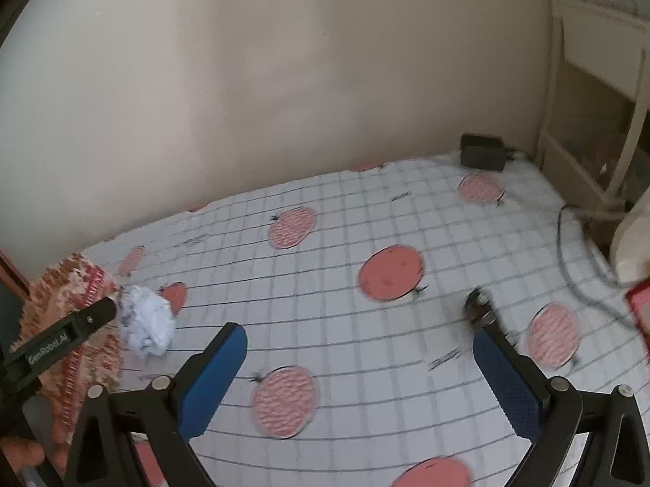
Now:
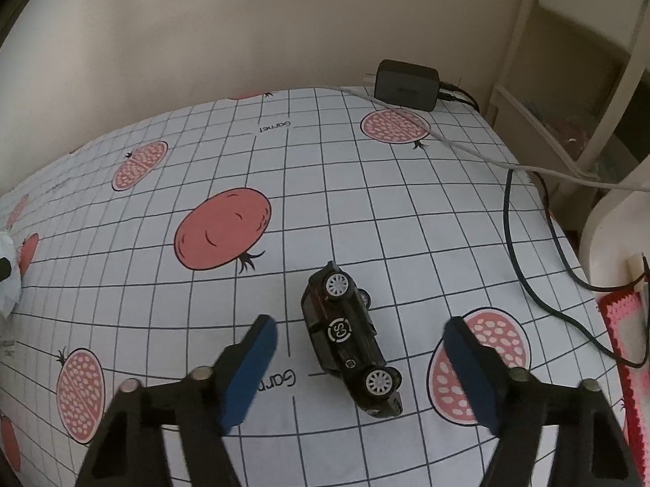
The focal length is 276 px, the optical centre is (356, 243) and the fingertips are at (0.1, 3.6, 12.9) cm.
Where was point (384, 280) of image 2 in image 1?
[498, 293]
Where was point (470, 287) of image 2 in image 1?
[543, 292]
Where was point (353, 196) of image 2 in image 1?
[470, 245]
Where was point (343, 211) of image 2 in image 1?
[467, 256]
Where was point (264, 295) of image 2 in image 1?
[435, 310]
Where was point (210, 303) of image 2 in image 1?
[399, 320]
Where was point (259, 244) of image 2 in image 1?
[423, 281]
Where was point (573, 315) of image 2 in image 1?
[607, 303]
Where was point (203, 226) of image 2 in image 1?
[379, 272]
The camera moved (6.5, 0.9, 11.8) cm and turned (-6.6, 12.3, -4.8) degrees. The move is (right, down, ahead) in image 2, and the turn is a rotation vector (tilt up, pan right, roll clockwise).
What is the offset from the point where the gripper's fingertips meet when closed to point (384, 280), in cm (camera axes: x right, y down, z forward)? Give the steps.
Match in image 1: (498, 293)
Lens distortion: too large to triangulate
Depth ≈ 15.6 cm
Right of the camera = (x - centre x) · depth / focal length = (384 - 356) · 15.6 / 276 = 1.6 cm
Down from the camera = (y - centre y) · depth / focal length = (280 - 243) · 15.6 / 276 = 2.1 cm
From the fingertips = (right, down, depth) - fingertips = (1.6, 2.1, 15.6) - (0.1, 3.6, 12.9) = (1.5, -1.5, 2.7) cm
Between the fingers? no
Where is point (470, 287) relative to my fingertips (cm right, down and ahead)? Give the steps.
Match in image 1: (543, 292)
Lens distortion: too large to triangulate
Depth ≈ 15.8 cm
Right of the camera ≈ 7.0 cm
Down from the camera ≈ 2.7 cm
From the fingertips = (right, down, depth) - fingertips = (7.0, 2.7, 15.8) - (0.1, 3.6, 12.9) = (6.9, -0.9, 2.9) cm
Between the fingers? no
